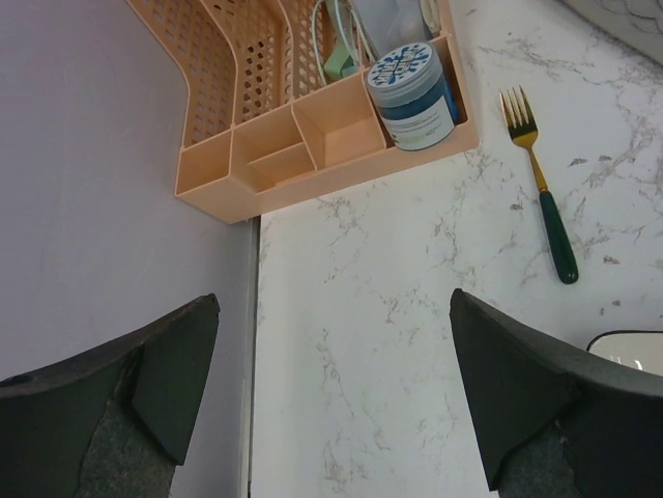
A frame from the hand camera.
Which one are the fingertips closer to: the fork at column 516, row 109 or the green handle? green handle
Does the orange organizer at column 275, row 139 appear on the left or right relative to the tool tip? left
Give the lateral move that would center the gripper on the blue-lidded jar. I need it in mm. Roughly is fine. right by 59
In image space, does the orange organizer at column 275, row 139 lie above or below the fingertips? above
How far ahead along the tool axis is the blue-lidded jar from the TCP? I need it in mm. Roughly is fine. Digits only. 227
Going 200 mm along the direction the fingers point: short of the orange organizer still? yes
